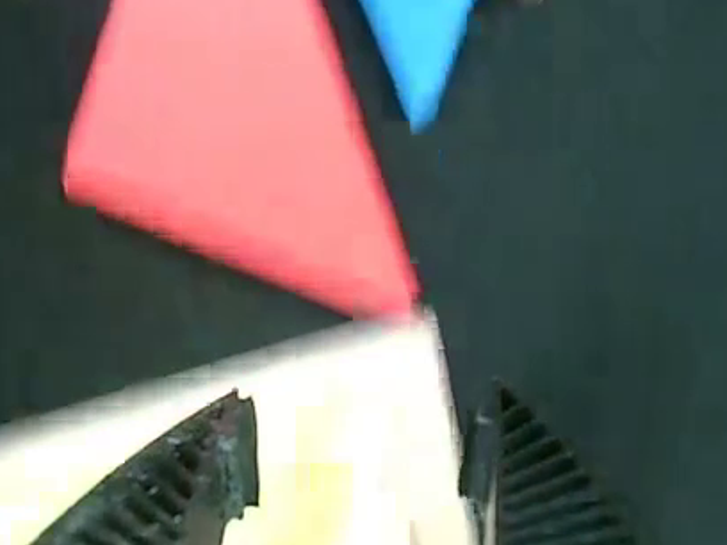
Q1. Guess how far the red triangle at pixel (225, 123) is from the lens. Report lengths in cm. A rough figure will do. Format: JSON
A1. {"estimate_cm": 15}

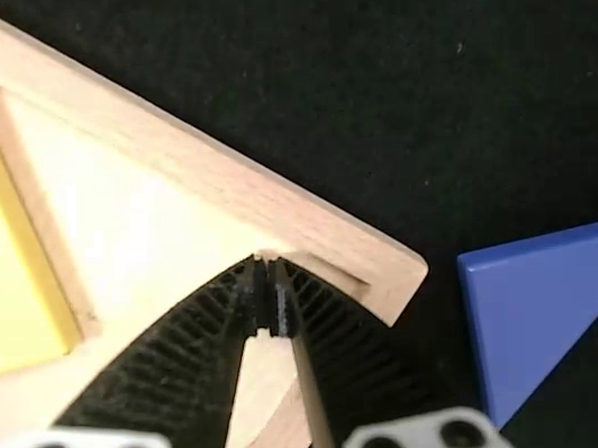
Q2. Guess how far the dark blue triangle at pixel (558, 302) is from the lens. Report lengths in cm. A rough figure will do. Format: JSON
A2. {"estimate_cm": 12}

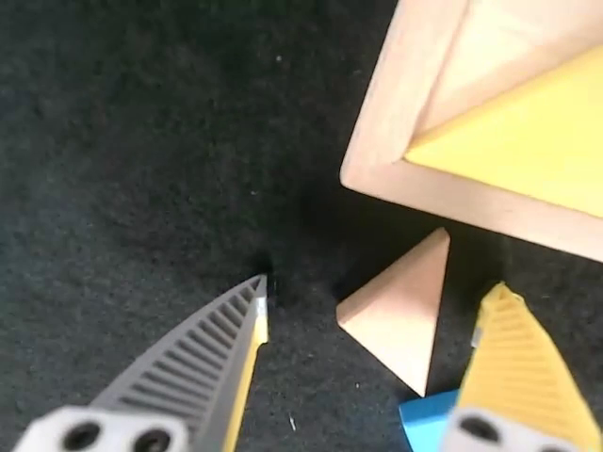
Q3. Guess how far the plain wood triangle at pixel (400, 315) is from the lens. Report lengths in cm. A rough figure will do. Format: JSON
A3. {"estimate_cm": 11}

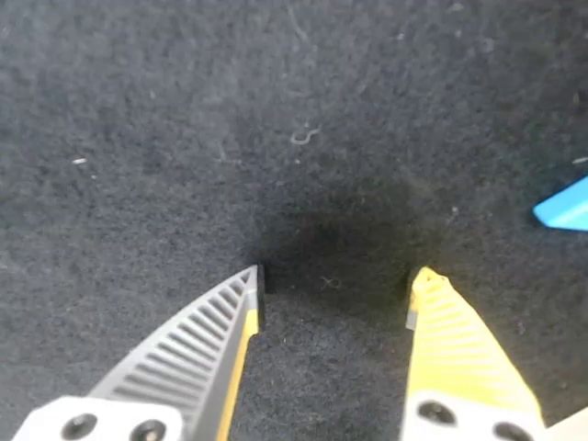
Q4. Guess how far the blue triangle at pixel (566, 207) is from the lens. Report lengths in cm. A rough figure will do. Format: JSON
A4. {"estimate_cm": 9}

